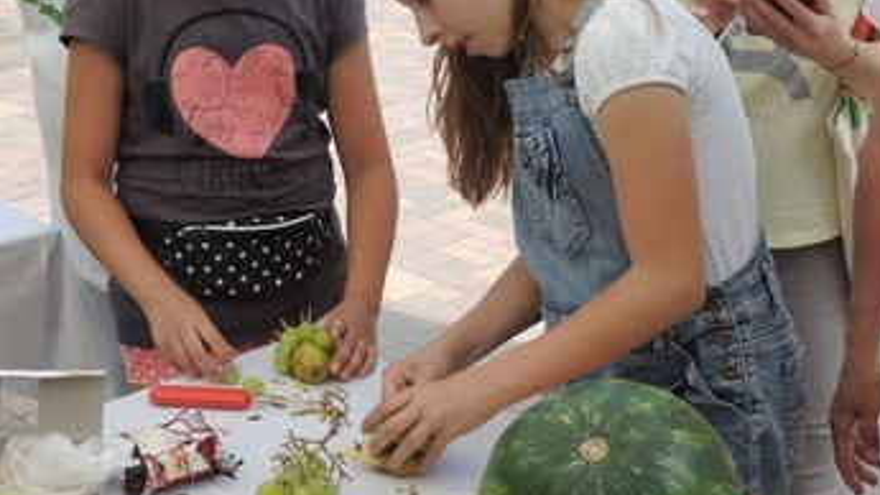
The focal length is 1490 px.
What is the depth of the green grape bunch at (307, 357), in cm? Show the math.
Edges: (306, 322), (306, 385)
Real size ≈ 9.8 cm
Size in pixels = 385 − 322 = 63 px
Distance from the camera = focal length × real size ÷ size in pixels = 1490 × 9.8 ÷ 63 = 231.8 cm
